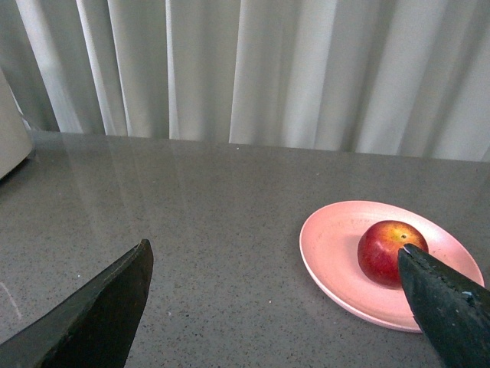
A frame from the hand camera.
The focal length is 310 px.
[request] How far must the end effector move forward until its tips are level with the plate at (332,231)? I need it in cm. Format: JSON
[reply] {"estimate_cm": 29.1}
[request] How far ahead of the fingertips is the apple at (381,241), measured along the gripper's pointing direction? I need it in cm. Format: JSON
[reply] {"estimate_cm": 20.4}
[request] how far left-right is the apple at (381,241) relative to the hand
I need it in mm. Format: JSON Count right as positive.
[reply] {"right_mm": 154}
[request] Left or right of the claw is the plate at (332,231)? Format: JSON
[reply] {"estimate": "right"}
